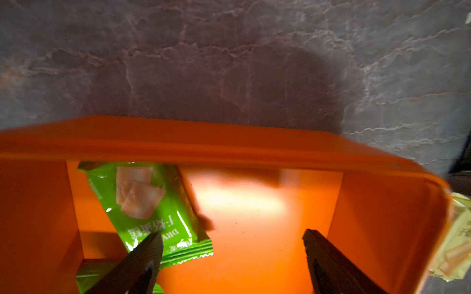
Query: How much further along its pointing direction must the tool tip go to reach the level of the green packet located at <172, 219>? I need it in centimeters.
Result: 0.8 cm
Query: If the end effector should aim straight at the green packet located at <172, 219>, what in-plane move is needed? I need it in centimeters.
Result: left by 3.7 cm, then up by 0.5 cm
